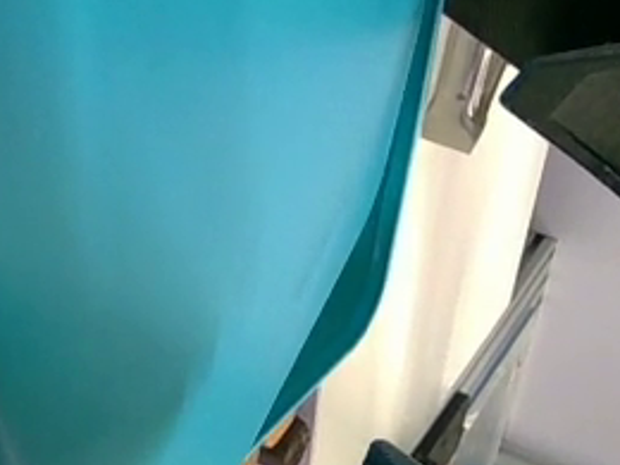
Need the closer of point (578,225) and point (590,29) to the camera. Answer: point (590,29)
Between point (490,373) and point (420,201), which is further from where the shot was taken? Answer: point (490,373)
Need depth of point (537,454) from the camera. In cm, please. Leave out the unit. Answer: 99.3
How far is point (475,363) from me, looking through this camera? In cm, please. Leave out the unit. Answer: 78.4
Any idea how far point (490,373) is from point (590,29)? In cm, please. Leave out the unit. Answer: 51.6
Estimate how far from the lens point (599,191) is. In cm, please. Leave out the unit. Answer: 83.7
